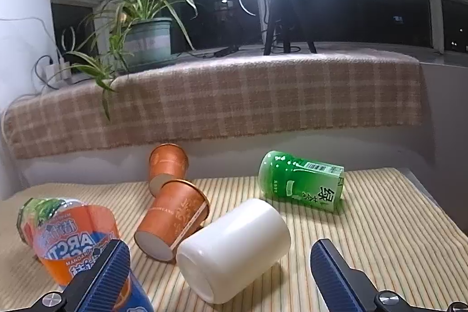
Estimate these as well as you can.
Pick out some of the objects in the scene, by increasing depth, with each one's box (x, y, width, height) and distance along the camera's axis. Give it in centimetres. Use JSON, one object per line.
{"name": "orange paper cup", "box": [135, 179, 74, 83], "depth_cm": 31.7}
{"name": "green plastic package", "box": [259, 151, 85, 61], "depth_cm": 37.3}
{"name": "orange paper cup", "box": [149, 143, 40, 54], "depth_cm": 43.8}
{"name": "plaid cloth", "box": [4, 50, 418, 109], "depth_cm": 46.2}

